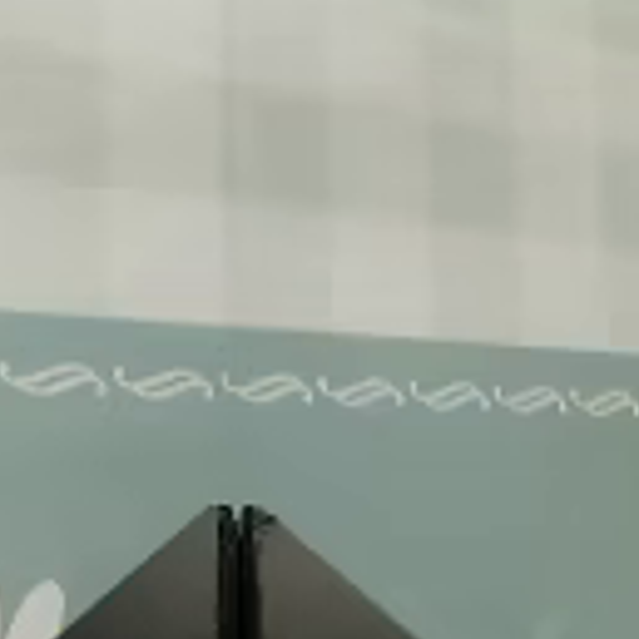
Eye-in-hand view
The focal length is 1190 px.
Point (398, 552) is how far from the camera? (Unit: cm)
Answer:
38.7 cm
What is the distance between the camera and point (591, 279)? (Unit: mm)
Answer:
447 mm
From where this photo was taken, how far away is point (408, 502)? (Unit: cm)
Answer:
39.2 cm
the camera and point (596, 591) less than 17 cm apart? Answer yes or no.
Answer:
no
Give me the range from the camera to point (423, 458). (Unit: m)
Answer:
0.398 m
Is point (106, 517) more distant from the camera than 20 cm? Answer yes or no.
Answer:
yes
